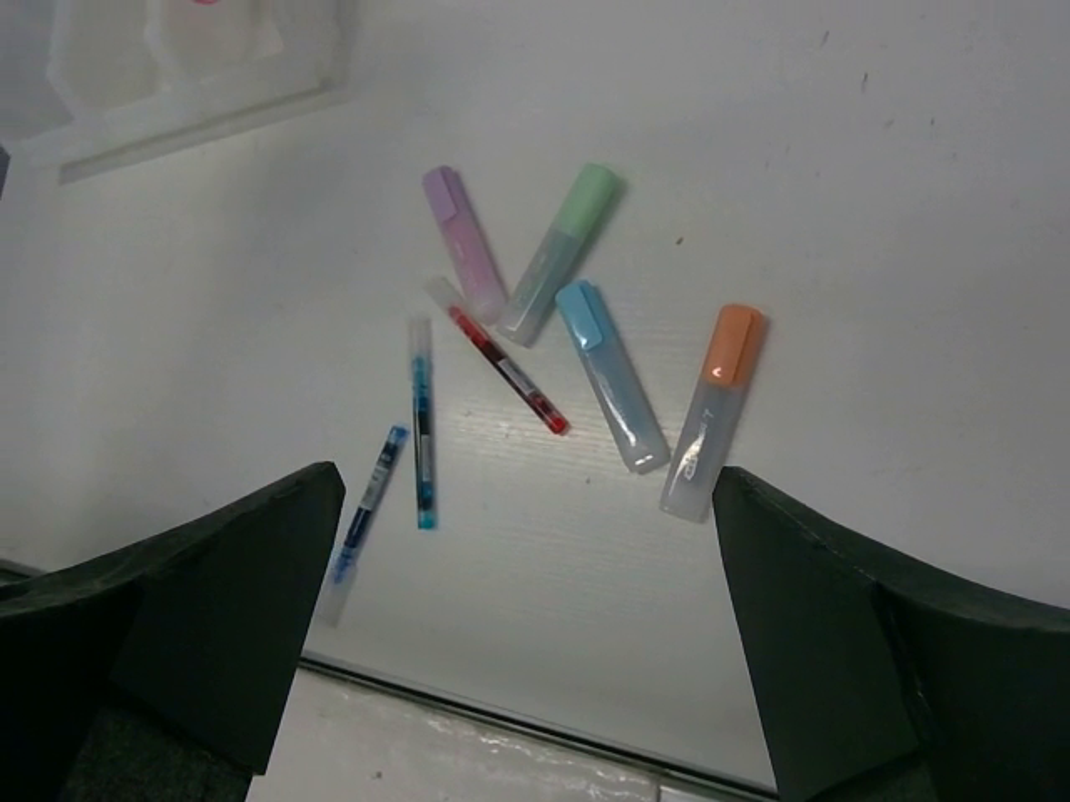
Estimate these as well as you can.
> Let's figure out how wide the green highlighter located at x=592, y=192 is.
about 1.0 in
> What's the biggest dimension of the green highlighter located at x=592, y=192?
about 4.6 in
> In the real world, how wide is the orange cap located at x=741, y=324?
about 0.9 in
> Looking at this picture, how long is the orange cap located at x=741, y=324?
about 1.7 in
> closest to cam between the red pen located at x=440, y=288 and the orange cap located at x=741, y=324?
the orange cap
